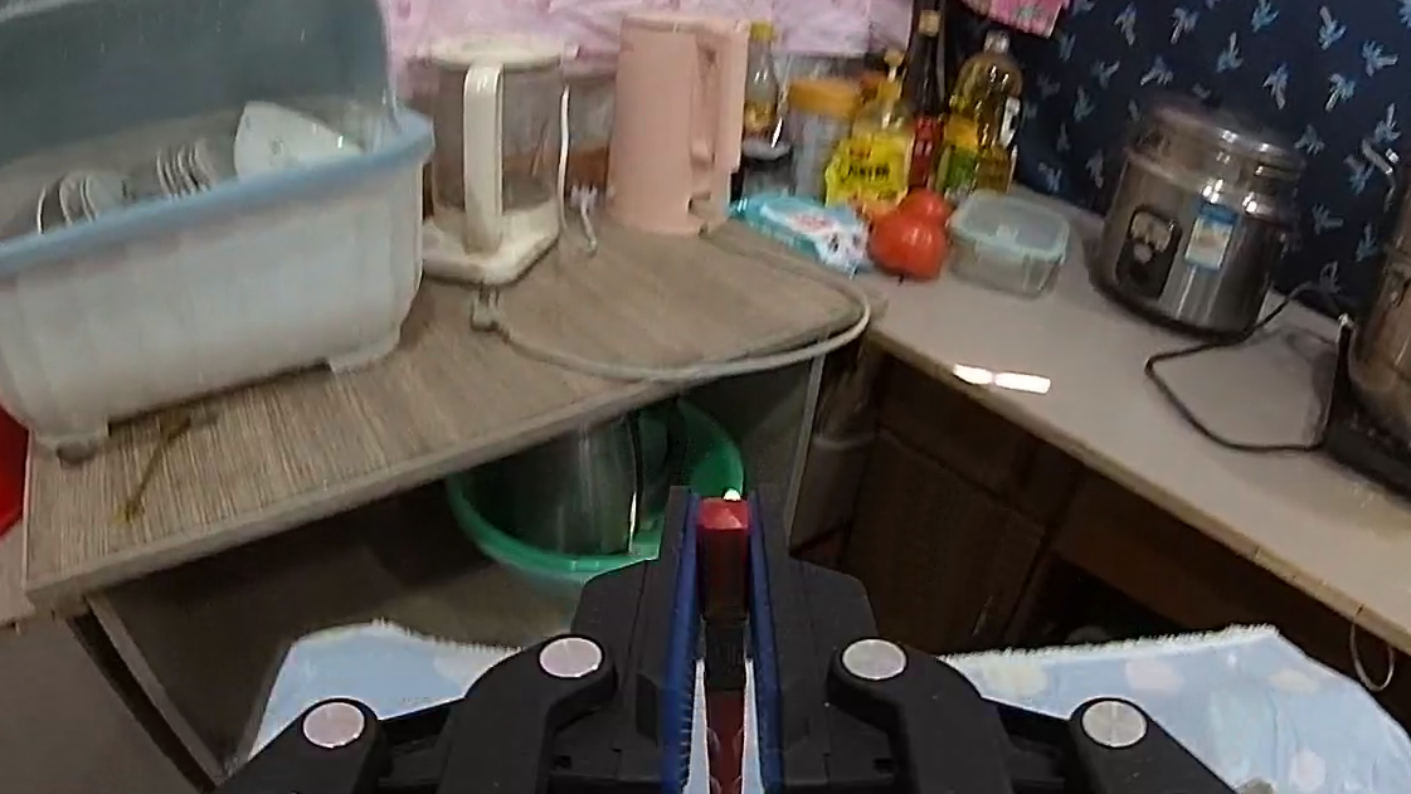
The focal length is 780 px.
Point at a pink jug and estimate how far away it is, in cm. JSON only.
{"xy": [662, 128], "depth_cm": 84.0}
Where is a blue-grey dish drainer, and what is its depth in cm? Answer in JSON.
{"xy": [193, 246], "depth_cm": 42.8}
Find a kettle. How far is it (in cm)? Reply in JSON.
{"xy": [486, 170], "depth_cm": 68.4}
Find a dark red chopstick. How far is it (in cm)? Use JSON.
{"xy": [726, 698], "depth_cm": 11.2}
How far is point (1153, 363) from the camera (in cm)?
77.3
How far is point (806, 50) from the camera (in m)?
1.148
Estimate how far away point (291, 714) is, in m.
0.350
